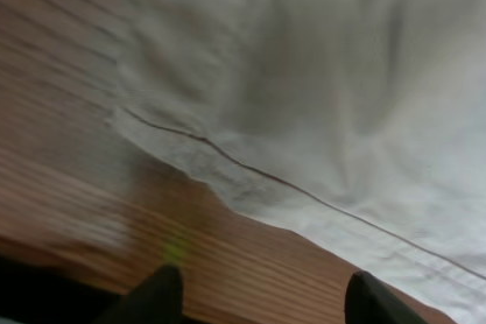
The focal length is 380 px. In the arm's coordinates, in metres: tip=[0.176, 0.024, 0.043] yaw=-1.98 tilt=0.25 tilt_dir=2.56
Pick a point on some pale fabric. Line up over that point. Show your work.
Pale fabric: pixel (386, 85)
Where the gripper would land: (272, 145)
Gap right in the picture ≈ 0.035 m
Gap up in the picture ≈ 0.026 m
Picture right, in the arm's axes = (cos(yaw), sin(yaw)) = (cos(-1.98), sin(-1.98)) = (-0.398, -0.917)
Picture up, in the arm's axes = (-sin(yaw), cos(yaw)) = (0.917, -0.398)
Move = gap right * picture right + gap up * picture up = 0.035 * (-0.398, -0.917) + 0.026 * (0.917, -0.398) = (0.010, -0.042) m
Target = tip + move = (0.176, 0.024) + (0.010, -0.042) = (0.186, -0.018) m
Length of the move = sqrt(0.010^2 + (-0.042)^2) = 0.043 m
Lined up to begin with (within 0.02 m)? 0.043 >= 0.02, so no
